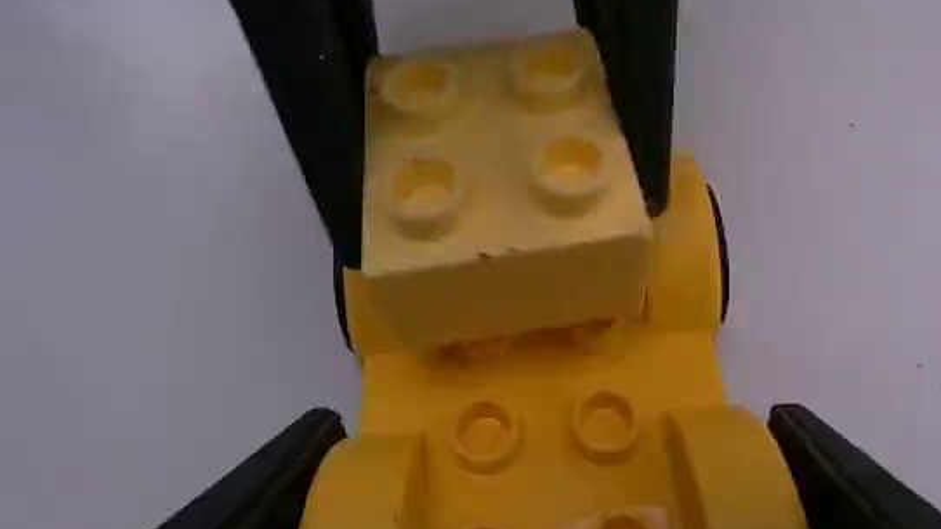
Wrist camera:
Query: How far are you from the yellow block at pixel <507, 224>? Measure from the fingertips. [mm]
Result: roughly 36 millimeters
